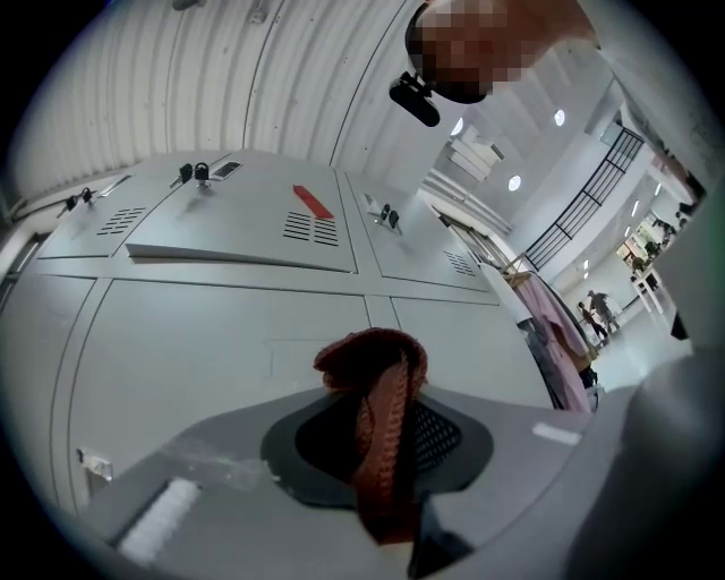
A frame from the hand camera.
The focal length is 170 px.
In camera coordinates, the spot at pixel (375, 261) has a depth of 20.3 cm.
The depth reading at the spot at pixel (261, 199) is 18.7 cm.
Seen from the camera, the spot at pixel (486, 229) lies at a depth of 297.4 cm.
